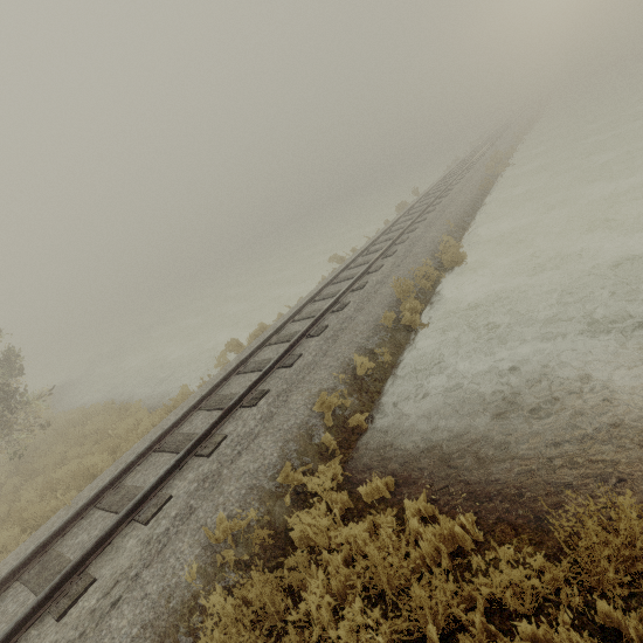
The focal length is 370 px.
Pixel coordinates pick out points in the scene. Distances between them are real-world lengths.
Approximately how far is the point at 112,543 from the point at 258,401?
337cm

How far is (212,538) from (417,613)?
281 cm

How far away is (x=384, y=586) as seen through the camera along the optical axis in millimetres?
3592

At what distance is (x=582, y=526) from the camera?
12.0 ft

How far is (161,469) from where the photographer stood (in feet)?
22.9

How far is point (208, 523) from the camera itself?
5.24 meters

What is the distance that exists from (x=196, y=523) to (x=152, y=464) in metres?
2.53

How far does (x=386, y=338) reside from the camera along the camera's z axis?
878cm

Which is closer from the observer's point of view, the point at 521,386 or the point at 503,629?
the point at 503,629

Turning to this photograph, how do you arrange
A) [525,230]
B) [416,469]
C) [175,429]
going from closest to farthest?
[416,469] < [175,429] < [525,230]

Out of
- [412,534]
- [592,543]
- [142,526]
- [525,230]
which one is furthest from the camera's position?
[525,230]

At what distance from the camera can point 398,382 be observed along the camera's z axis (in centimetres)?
758

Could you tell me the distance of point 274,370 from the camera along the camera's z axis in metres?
8.76

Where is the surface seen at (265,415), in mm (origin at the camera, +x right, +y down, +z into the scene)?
(-1098, 1850, 7240)

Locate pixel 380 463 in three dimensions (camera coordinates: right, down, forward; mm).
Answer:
(891, 2166, 5638)

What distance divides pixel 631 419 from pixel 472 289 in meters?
6.37

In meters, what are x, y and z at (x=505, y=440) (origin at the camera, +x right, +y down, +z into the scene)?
(2.48, 1.61, 5.06)

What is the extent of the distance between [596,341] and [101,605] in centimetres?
813

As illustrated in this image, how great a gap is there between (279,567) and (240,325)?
15701 millimetres

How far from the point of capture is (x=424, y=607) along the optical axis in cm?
312

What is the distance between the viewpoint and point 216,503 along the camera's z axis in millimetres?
5556
